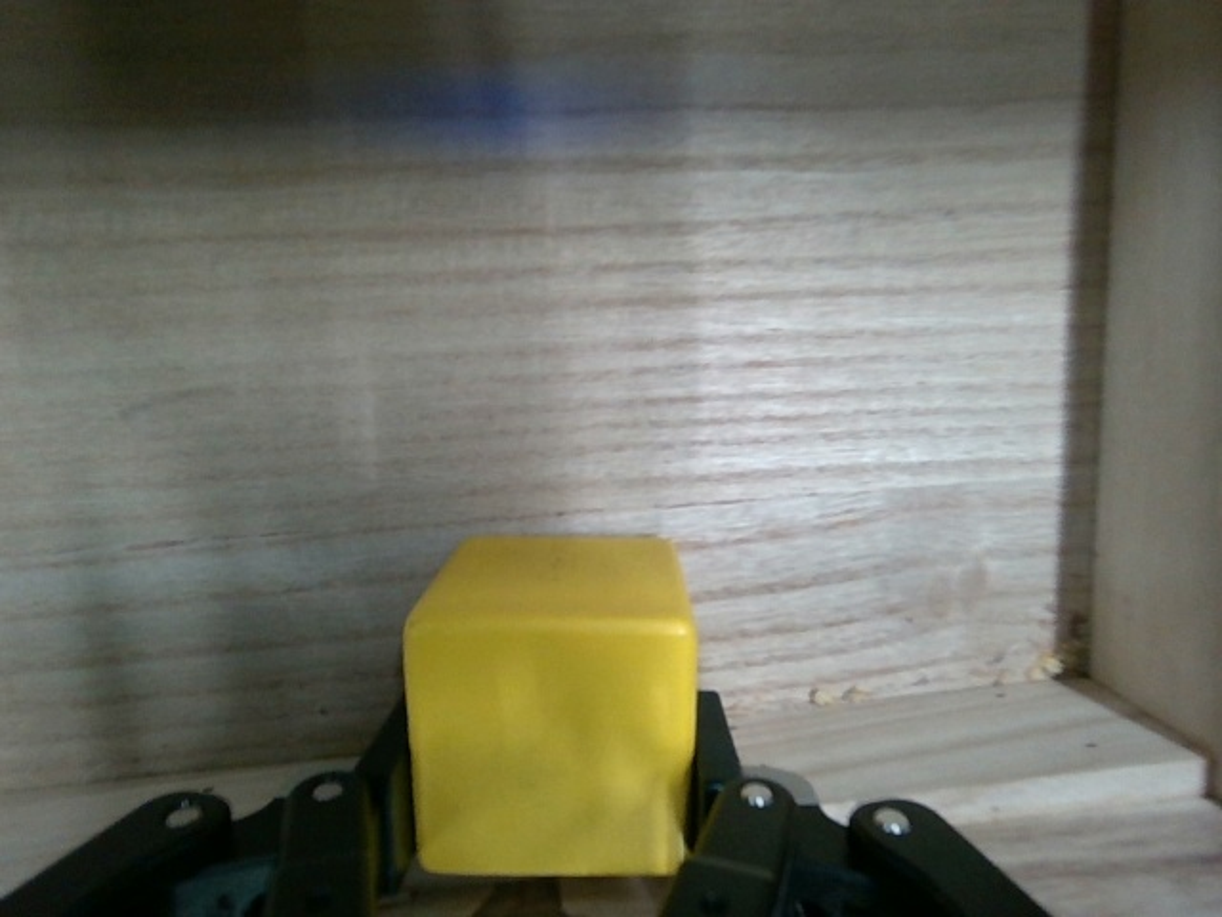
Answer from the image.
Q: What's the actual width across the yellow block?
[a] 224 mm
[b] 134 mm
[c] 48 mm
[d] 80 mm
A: [c]
